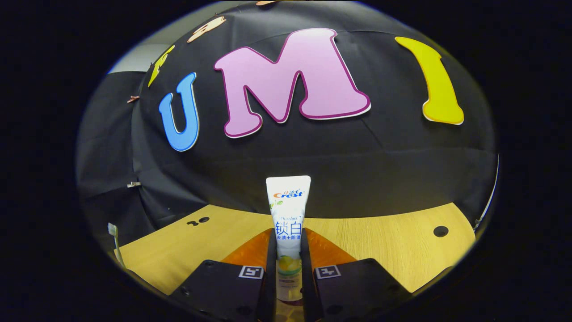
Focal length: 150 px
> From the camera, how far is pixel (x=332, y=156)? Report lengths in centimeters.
30.8
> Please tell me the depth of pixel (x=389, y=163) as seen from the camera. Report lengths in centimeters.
26.6
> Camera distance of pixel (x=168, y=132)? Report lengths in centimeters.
45.4
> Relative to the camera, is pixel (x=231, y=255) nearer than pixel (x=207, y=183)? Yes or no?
Yes.
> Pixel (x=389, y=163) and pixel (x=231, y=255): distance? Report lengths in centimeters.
34.0
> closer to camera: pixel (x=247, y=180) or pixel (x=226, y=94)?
pixel (x=226, y=94)
